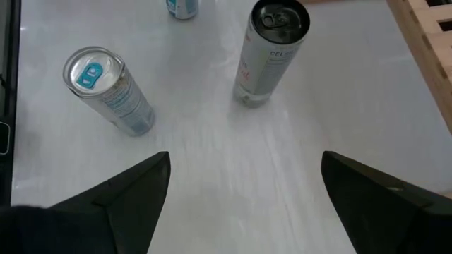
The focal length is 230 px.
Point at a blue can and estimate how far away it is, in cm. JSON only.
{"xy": [187, 10], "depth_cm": 35.6}
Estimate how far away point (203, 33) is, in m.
0.38
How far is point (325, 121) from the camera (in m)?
0.35
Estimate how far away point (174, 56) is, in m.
0.37
